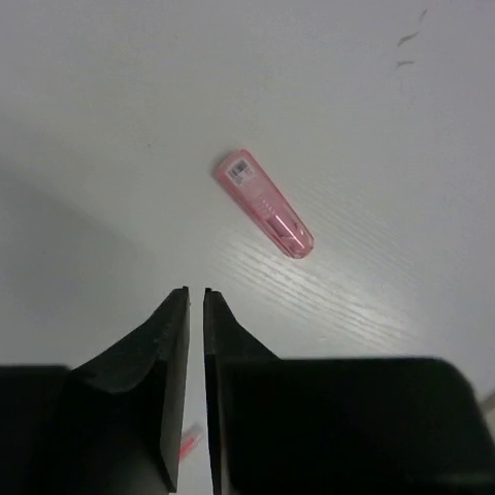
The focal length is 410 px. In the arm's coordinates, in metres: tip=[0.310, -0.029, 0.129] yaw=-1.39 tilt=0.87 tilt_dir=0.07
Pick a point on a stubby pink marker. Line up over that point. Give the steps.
Stubby pink marker: at (262, 203)
Going straight down, the gripper lands at: (181, 273)
Offset right in the picture ~ 0.054 m
Offset up in the picture ~ 0.046 m
Picture right, in the arm's axes = (cos(yaw), sin(yaw)) = (cos(-1.39), sin(-1.39)) = (0.180, -0.984)
Picture up, in the arm's axes = (-sin(yaw), cos(yaw)) = (0.984, 0.180)
Move = offset right * picture right + offset up * picture up = 0.054 * (0.180, -0.984) + 0.046 * (0.984, 0.180) = (0.055, -0.045) m
New position = tip + move = (0.310, -0.029) + (0.055, -0.045) = (0.365, -0.074) m
Distance to move = sqrt(0.055**2 + (-0.045)**2) = 0.071 m
Lined up to begin with (within 0.02 m)? 0.071 >= 0.02, so no
